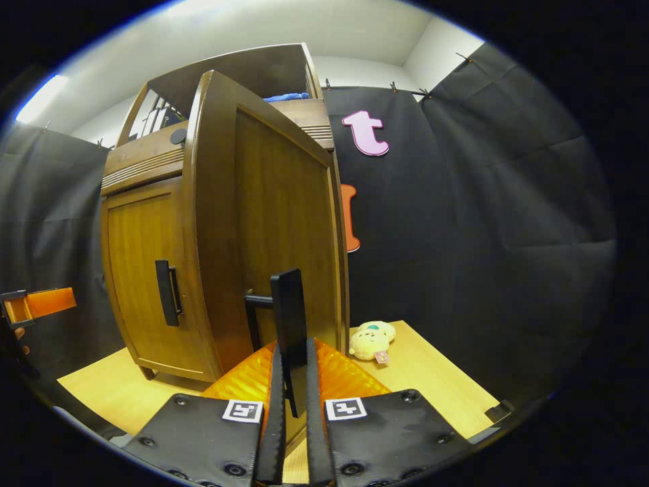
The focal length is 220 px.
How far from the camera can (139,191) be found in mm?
310

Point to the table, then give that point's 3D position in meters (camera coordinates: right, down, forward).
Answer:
[432, 379], at (0.323, 0.417, 0.435)

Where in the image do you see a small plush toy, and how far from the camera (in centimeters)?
(371,340), 63.6 centimeters

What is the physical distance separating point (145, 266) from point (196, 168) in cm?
36.8

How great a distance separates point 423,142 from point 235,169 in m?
1.115

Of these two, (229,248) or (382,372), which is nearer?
(229,248)

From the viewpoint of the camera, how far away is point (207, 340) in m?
0.116

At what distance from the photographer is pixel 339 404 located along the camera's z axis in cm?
6.1

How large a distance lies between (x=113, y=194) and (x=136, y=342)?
0.419 m

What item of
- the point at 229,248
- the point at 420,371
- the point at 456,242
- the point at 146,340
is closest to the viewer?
the point at 229,248

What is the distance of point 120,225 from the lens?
0.310m

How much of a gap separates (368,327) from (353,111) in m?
1.131

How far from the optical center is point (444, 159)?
0.925m

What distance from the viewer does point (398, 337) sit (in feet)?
2.541

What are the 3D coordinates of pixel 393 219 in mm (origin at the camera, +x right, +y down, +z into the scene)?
(317, -123, 942)

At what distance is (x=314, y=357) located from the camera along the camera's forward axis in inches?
4.25

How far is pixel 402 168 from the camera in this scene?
36.58 inches

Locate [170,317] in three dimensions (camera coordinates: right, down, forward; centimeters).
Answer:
(-28.2, 15.8, 30.4)

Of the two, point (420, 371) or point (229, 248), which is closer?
point (229, 248)
